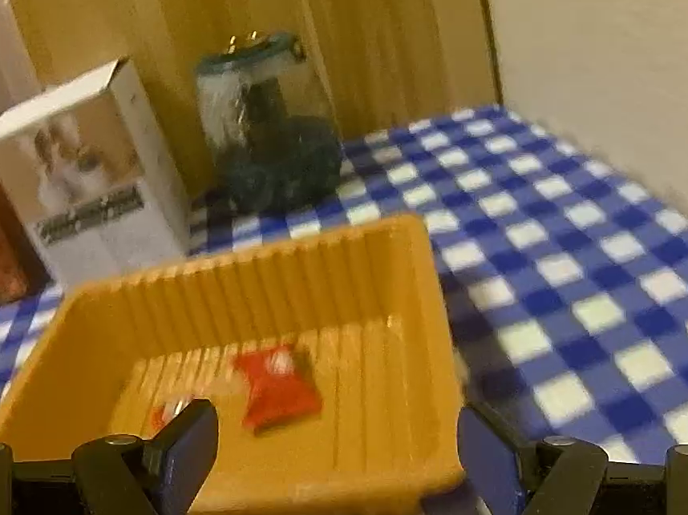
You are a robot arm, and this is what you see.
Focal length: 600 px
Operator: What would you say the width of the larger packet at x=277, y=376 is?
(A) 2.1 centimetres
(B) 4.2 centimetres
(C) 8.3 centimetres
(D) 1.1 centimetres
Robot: (B)
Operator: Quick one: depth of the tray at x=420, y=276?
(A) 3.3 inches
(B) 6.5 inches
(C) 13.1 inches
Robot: (C)
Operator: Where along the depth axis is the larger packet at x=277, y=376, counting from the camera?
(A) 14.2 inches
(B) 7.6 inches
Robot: (A)
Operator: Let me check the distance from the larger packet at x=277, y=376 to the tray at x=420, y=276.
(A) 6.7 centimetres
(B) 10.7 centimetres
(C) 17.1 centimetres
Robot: (B)
